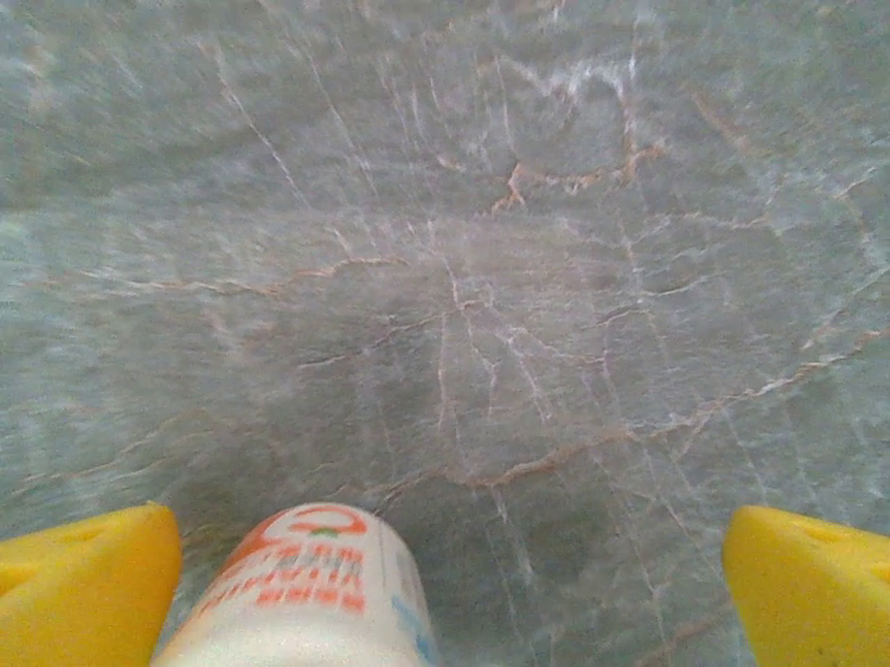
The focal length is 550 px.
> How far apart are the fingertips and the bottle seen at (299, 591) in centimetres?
Roughly 2.9 cm
